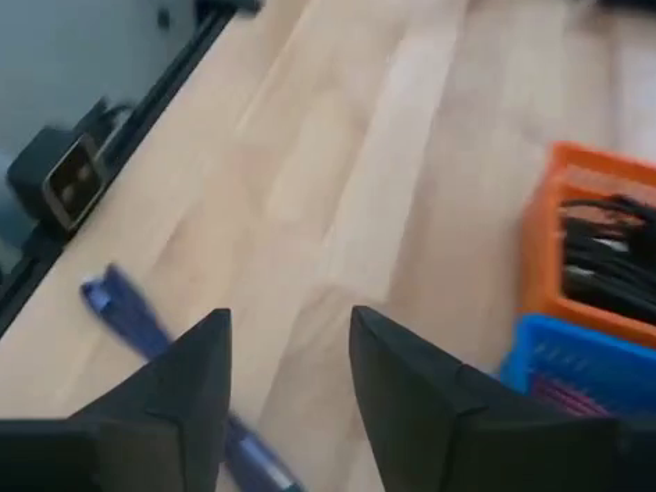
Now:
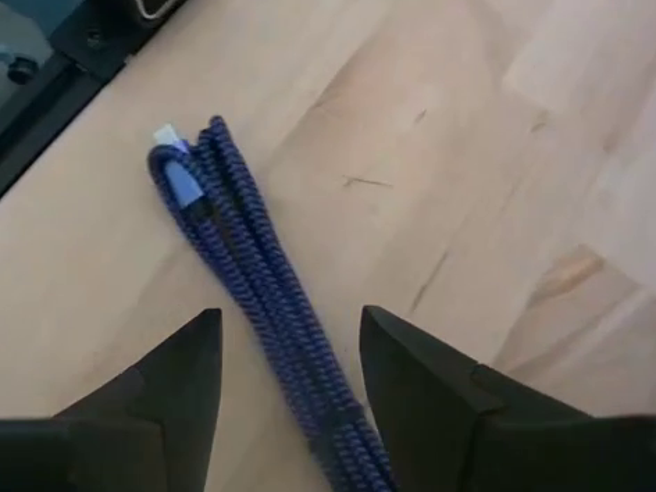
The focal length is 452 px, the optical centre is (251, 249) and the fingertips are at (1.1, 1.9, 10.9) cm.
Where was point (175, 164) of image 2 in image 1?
[94, 291]
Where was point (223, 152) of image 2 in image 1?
[117, 278]
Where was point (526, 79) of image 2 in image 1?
[276, 209]
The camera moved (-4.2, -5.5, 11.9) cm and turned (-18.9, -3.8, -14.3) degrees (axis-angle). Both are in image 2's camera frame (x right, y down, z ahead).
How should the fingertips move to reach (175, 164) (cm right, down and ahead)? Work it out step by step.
Same point in image 1: (94, 291)
Lens distortion: small
Corrected for the turn = (94, 291) rotated by (18.9, 3.8, 14.3) degrees = (135, 104)
Disparity in y = 104 − 164 = -60 px
Pixels from centre = 104 − 249 = -145 px
Depth = (focal length × move down − pixels from centre × move ahead) ÷ disparity = (452 × (-5.5) − (-145) × 11.9) ÷ (-60) = (-2486 − (-1725.5)) ÷ (-60) = -760.5 ÷ (-60) = 12.7 cm
Right of the camera = (x − centre x) × depth ÷ focal length = (175 − 251) × 12.7 ÷ 452 = -2.1 cm
Down from the camera = (y − centre y) × depth ÷ focal length = (164 − 249) × 12.7 ÷ 452 = -2.4 cm
From the fingertips = (right, down, depth) − fingertips = (-2.1, -2.4, 12.7) − (1.1, 1.9, 10.9) = (-3.2, -4.3, 1.8) cm
Between the fingers? no
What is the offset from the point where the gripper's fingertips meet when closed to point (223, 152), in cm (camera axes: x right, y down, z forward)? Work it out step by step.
Same point in image 1: (117, 278)
Lens distortion: small
Corrected for the turn = (117, 278) rotated by (18.9, 3.8, 14.3) degrees = (160, 96)
Disparity in x = 160 − 223 = -63 px
Pixels from centre = 160 − 251 = -91 px
Depth = (focal length × move right − pixels from centre × move ahead) ÷ disparity = (452 × (-4.2) − (-91) × 11.9) ÷ (-63) = (-1898.4 − (-1082.9)) ÷ (-63) = -815.5 ÷ (-63) = 12.9 cm
Right of the camera = (x − centre x) × depth ÷ focal length = (223 − 251) × 12.9 ÷ 452 = -0.8 cm
Down from the camera = (y − centre y) × depth ÷ focal length = (152 − 249) × 12.9 ÷ 452 = -2.8 cm
From the fingertips = (right, down, depth) − fingertips = (-0.8, -2.8, 12.9) − (1.1, 1.9, 10.9) = (-1.9, -4.7, 2.0) cm
Between the fingers? no
